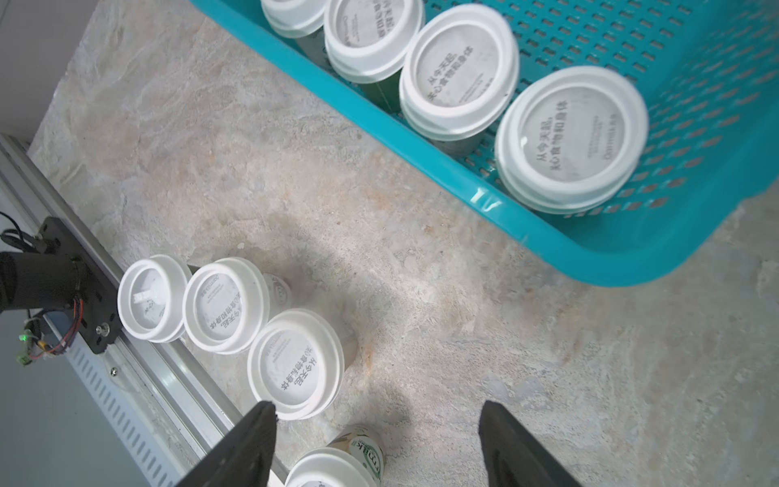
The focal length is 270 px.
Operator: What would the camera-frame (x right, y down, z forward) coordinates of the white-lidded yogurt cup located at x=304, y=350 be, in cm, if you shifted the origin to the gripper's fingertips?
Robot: (-5.3, 1.1, 9.8)
